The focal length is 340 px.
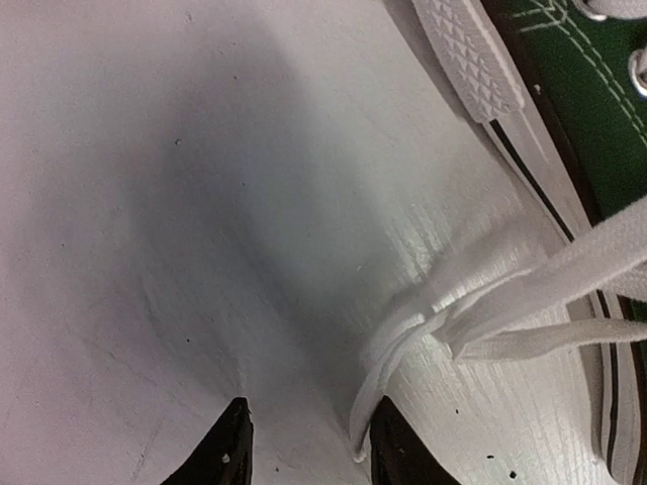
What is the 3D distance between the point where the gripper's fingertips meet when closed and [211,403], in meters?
0.03

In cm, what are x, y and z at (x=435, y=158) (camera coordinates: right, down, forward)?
(3.2, -2.1, 8.7)

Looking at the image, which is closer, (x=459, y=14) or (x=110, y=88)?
(x=459, y=14)

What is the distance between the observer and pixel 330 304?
92 mm

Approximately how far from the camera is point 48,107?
0.09 meters

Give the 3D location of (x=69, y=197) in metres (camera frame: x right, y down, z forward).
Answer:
(-0.083, -0.013, 0.096)

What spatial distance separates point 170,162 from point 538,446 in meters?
0.16

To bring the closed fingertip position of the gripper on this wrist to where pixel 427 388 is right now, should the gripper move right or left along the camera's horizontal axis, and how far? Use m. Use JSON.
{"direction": "right", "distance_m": 0.033}

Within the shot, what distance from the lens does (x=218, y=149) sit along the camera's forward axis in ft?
0.30

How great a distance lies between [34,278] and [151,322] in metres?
0.06

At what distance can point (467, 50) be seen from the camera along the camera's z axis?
65 millimetres

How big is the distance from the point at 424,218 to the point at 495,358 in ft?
0.16

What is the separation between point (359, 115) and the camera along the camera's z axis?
87 millimetres

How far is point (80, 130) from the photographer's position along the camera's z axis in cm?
9.4

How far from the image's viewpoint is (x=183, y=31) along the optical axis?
0.09 metres

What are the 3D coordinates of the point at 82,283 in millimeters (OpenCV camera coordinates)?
(-79, 16, 98)

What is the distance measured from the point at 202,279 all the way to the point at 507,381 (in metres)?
0.10

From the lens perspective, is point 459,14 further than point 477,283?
No

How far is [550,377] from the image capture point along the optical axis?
0.293 feet

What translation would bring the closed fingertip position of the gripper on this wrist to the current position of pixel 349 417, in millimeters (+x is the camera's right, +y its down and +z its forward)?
(10, 4, 1)

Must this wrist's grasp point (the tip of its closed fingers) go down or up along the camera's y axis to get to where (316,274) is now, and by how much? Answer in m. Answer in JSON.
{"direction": "up", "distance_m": 0.042}

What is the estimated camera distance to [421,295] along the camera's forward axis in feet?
0.30

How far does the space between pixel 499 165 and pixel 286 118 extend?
6.0 centimetres

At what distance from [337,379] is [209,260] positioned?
0.05m

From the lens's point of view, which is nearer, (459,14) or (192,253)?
(459,14)
